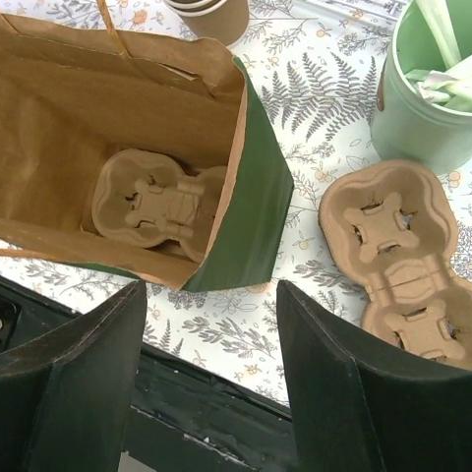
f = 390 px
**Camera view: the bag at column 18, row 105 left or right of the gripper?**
Left.

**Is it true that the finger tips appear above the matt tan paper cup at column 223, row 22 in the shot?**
No.

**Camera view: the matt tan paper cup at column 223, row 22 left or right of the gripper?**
Right.

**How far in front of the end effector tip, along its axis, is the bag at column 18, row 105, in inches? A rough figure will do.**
8 in.

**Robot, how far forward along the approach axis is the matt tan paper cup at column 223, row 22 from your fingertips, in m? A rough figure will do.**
0.35 m.

